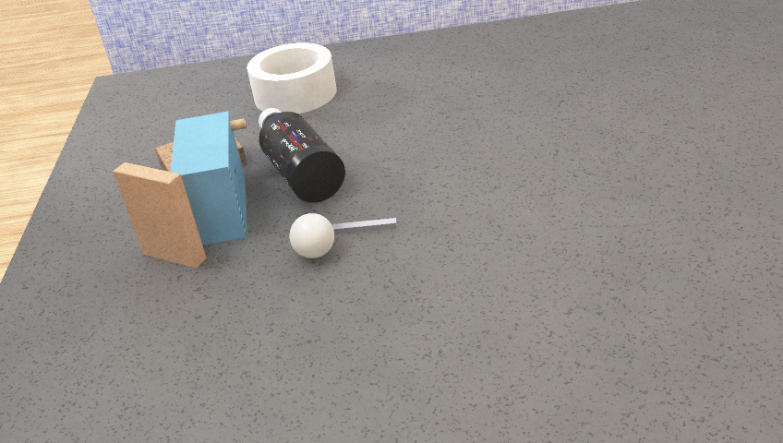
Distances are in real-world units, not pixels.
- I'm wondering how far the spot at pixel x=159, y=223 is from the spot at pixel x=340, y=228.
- 174 mm.
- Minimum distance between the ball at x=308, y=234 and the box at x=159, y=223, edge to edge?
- 88 mm.
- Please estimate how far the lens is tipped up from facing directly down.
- 54°.
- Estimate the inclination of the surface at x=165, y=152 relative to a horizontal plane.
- 1°.
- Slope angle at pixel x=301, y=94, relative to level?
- 90°.
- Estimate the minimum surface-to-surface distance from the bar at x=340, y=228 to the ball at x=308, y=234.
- 10 mm.
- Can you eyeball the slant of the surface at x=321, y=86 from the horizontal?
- 90°.
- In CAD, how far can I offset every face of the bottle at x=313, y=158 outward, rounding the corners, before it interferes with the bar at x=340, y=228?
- 44 mm.
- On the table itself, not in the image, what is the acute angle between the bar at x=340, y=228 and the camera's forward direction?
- 86°.
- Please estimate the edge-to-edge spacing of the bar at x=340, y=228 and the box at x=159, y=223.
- 101 mm.
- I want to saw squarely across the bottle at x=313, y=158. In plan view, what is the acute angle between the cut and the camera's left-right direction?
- 22°.
